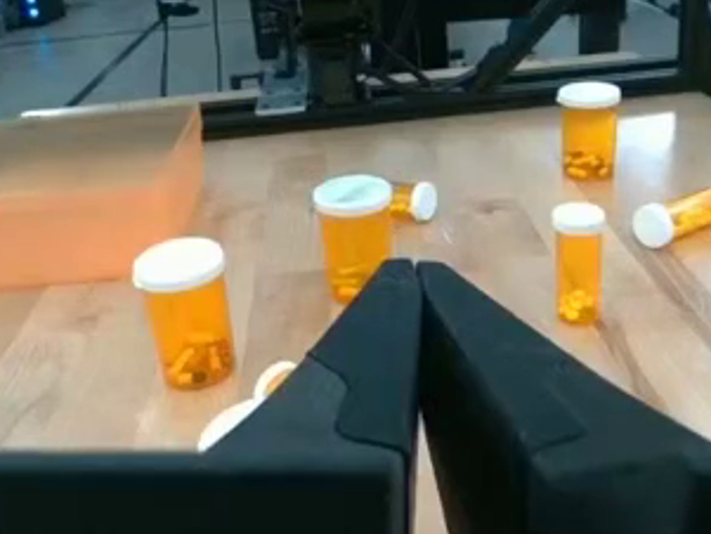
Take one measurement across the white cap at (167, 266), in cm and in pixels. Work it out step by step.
Physical size: about 4.3 cm
Opposite edges: (134, 271), (223, 259)
Apparent size = sqrt((223 - 134)^2 + (271 - 259)^2) = 90 px
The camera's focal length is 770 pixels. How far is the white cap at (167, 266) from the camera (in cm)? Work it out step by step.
Distance from the camera = focal length * physical size / apparent size = 770 * 4.3 / 90 = 36.8 cm
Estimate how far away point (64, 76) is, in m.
4.474
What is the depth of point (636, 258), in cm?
46.6
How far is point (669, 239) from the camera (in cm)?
47.0
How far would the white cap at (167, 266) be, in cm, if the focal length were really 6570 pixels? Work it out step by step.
Distance from the camera = focal length * physical size / apparent size = 6570 * 4.3 / 90 = 313.9 cm
